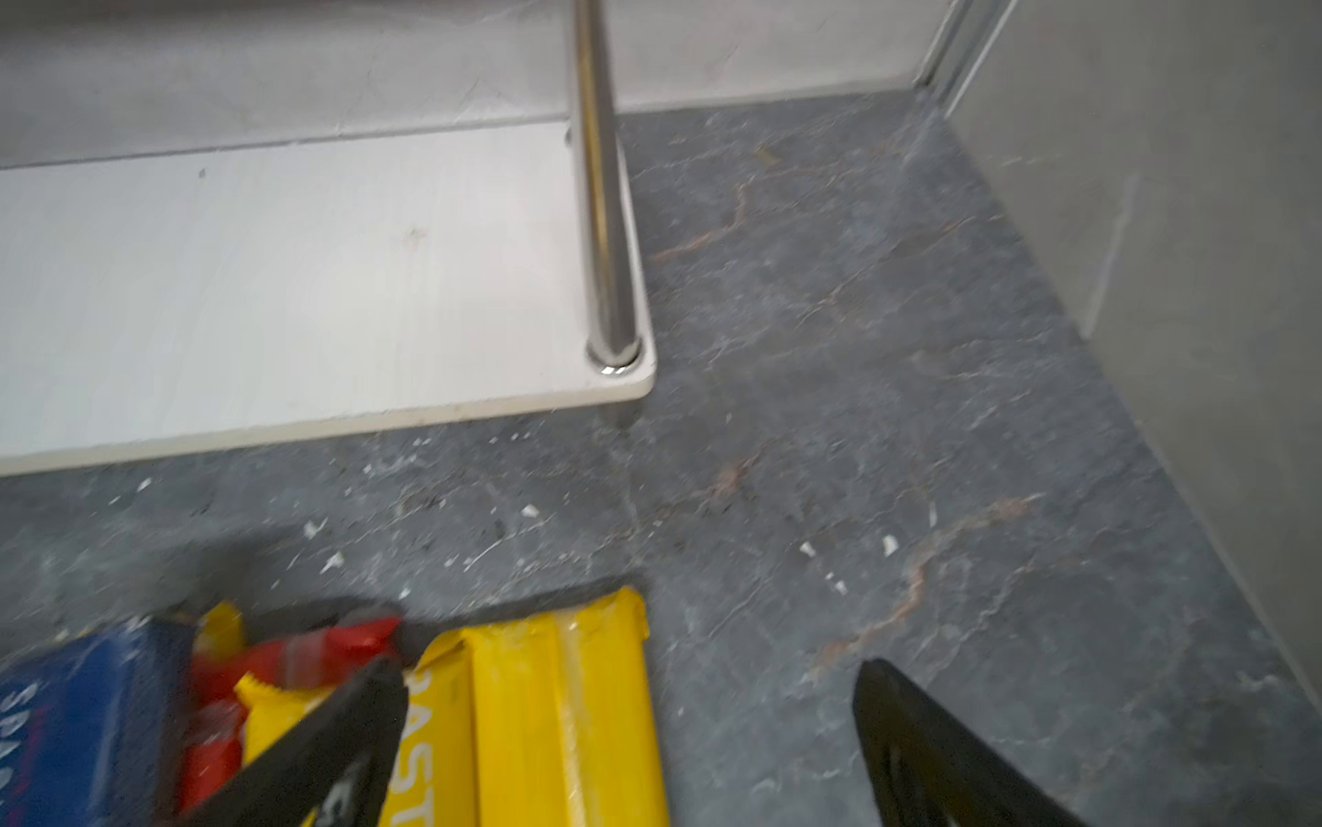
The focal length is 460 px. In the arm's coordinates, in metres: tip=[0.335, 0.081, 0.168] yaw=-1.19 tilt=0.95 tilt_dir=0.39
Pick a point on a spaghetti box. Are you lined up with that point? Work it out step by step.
Spaghetti box: at (93, 701)
Spot straight below the gripper: (630, 675)
Error right in the picture ≈ -0.198 m
Error up in the picture ≈ -0.007 m
Picture right, in the arm's axes = (cos(yaw), sin(yaw)) = (cos(-1.19), sin(-1.19)) = (0.372, -0.928)
Picture up, in the arm's axes = (-sin(yaw), cos(yaw)) = (0.928, 0.372)
Move = error right * picture right + error up * picture up = -0.198 * (0.372, -0.928) + (-0.007) * (0.928, 0.372) = (-0.080, 0.181) m
Target = tip + move = (0.335, 0.081) + (-0.080, 0.181) = (0.255, 0.262) m
Length of the move = sqrt((-0.080)^2 + 0.181^2) = 0.198 m
Lined up (within 0.02 m)? 0.198 >= 0.02, so no
